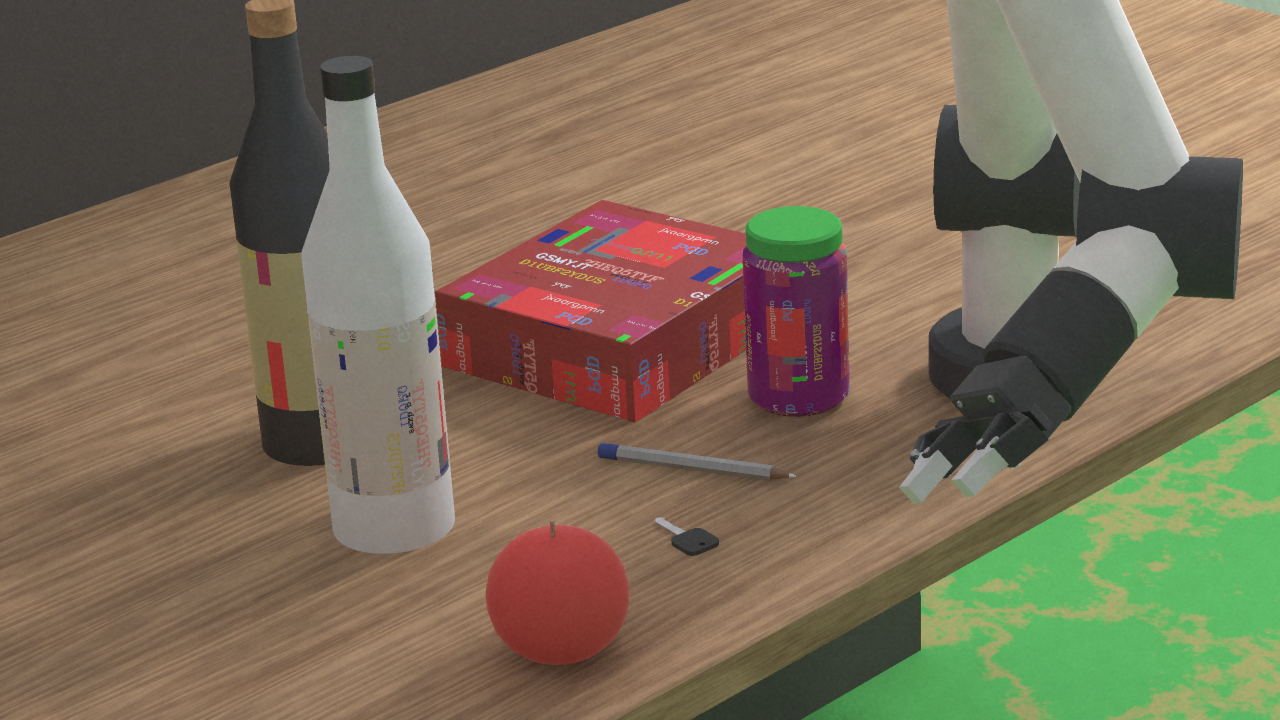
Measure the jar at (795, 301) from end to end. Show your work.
Physical size ≈ 13.8 cm
Edge pixels: (793, 206), (799, 416)
Apparent size = sqrt((799 - 793)^2 + (416 - 206)^2) = 210 px
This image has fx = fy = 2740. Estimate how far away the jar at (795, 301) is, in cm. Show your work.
Distance from the camera = focal length * physical size / apparent size = 2740 * 13.8 / 210 = 180.1 cm
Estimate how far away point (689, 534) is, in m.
1.663
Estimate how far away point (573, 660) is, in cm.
152.3
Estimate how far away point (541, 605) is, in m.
1.499
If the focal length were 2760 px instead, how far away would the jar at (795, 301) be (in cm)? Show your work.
Distance from the camera = focal length * physical size / apparent size = 2760 * 13.8 / 210 = 181.4 cm
